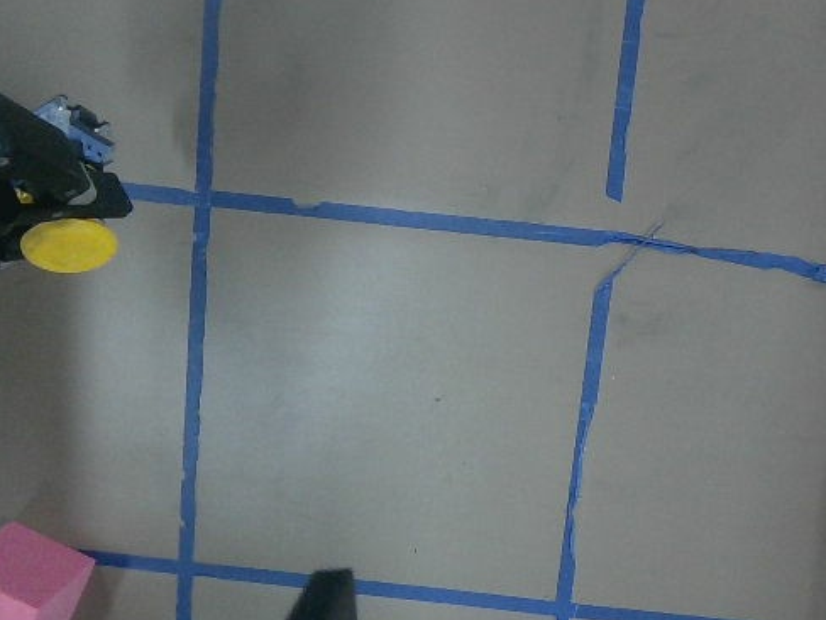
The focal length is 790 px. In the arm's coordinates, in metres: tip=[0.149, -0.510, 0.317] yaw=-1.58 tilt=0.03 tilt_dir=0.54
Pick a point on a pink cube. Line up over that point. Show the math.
Pink cube: at (38, 578)
Where the gripper would land: (563, 353)
Offset right in the picture ≈ -0.318 m
Offset up in the picture ≈ -0.125 m
Picture right, in the arm's axes = (cos(yaw), sin(yaw)) = (cos(-1.58), sin(-1.58)) = (-0.009, -1.000)
Picture up, in the arm's axes = (-sin(yaw), cos(yaw)) = (1.000, -0.009)
Move = offset right × picture right + offset up × picture up = -0.318 × (-0.009, -1.000) + (-0.125) × (1.000, -0.009) = (-0.122, 0.319) m
Goal = tip + move = (0.149, -0.510) + (-0.122, 0.319) = (0.027, -0.191) m
Distance to move = √((-0.122)² + 0.319²) = 0.342 m
Lined up already (within 0.02 m)? 0.342 ≥ 0.02, so no
